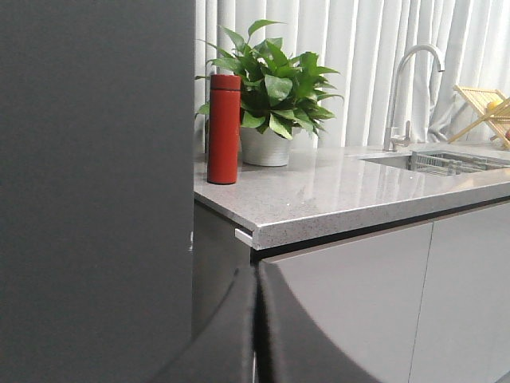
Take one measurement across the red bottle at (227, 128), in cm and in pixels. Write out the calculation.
True span ≈ 6.8 cm
Opposite edges: (209, 128), (238, 129)
Apparent span = √((238 − 209)² + (129 − 128)²) = 29 px
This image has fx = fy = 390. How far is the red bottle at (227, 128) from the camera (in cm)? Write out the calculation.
Depth = focal length × true span / apparent span = 390 × 6.8 / 29 = 91.4 cm
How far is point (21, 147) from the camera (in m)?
0.39
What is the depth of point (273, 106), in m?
1.14
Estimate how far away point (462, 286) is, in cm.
107.6
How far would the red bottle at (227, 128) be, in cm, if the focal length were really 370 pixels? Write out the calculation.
Depth = focal length × true span / apparent span = 370 × 6.8 / 29 = 86.8 cm
